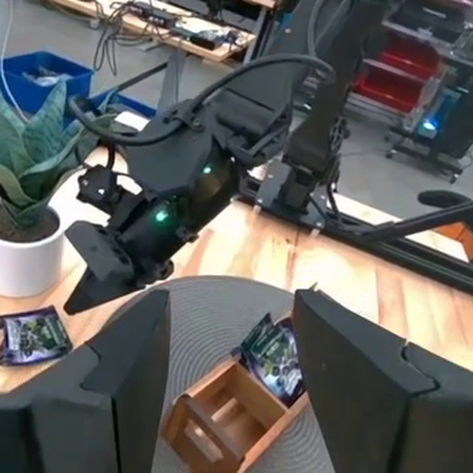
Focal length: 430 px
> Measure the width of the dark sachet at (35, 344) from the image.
0.064 m
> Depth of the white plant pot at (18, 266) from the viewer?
0.439 m
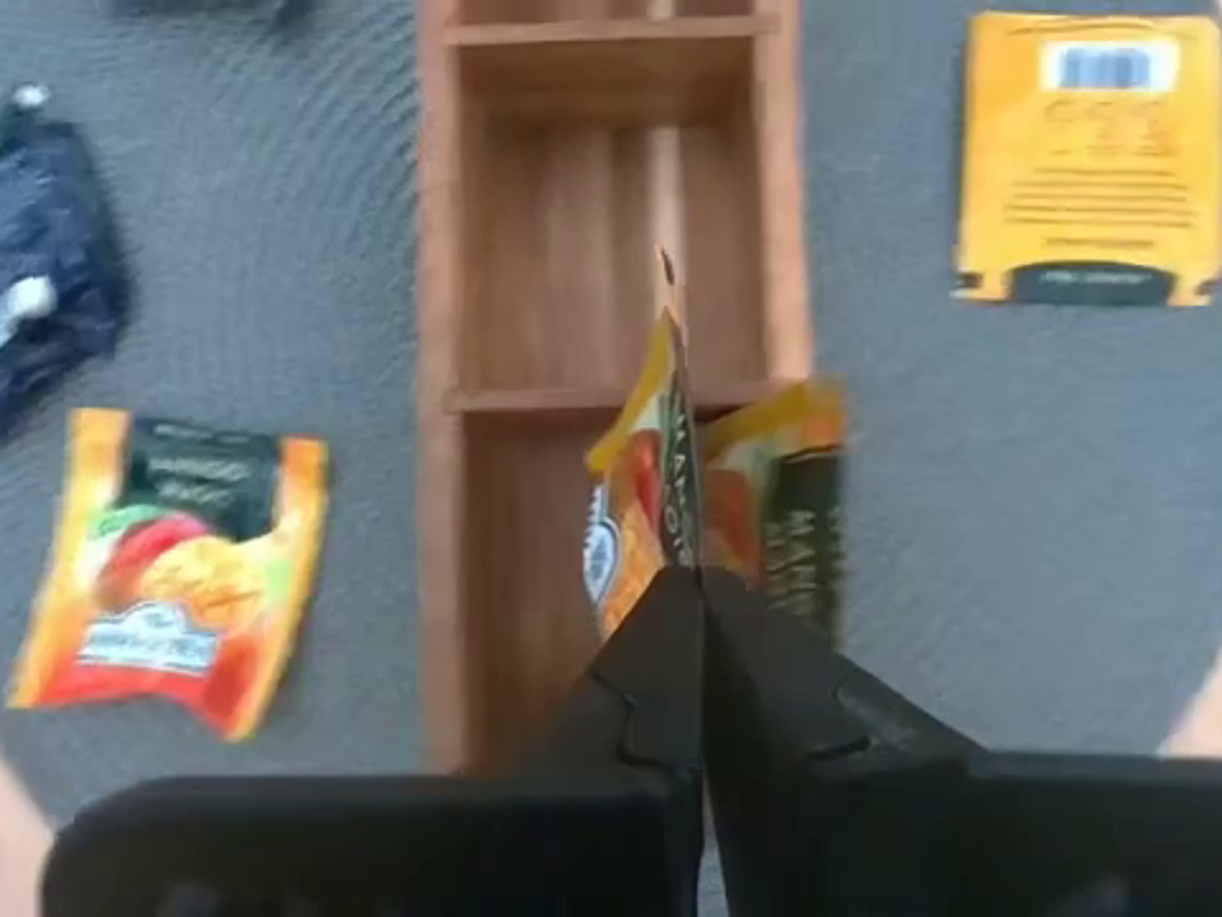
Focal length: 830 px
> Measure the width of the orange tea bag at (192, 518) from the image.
0.067 m
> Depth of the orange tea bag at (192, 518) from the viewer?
0.210 m
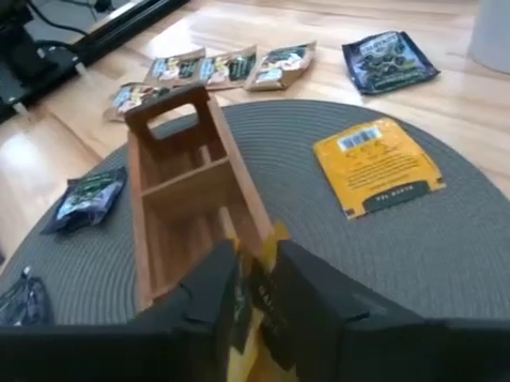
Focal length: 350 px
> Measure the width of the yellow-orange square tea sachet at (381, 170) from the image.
0.065 m
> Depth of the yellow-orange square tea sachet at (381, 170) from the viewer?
0.236 m
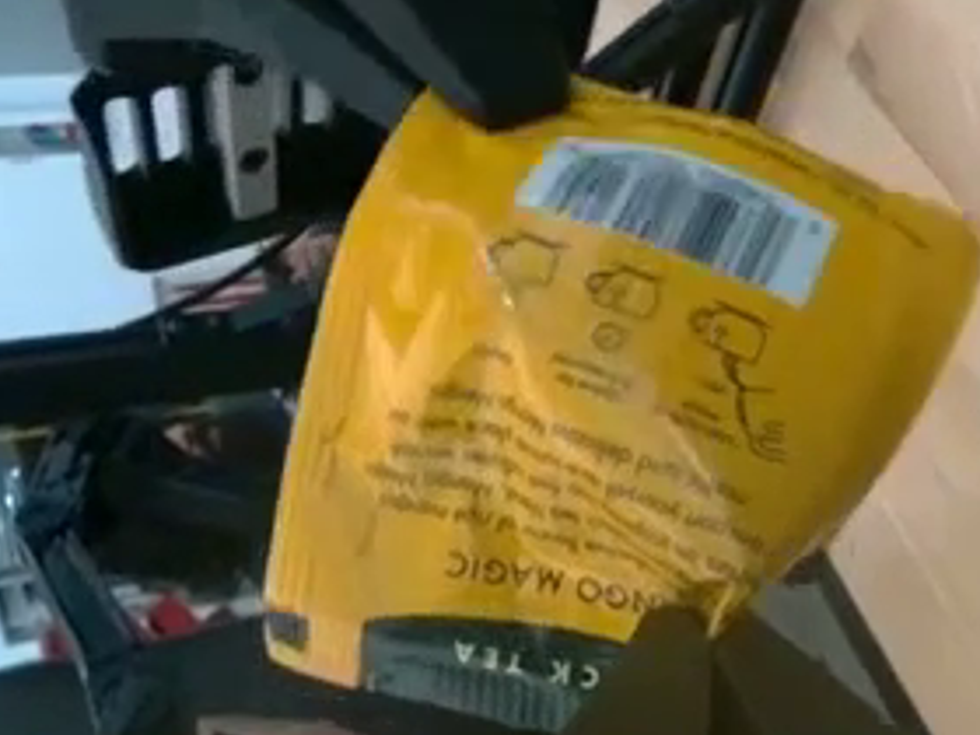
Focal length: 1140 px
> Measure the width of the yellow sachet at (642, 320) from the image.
0.058 m
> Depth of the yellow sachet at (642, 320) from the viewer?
0.109 m
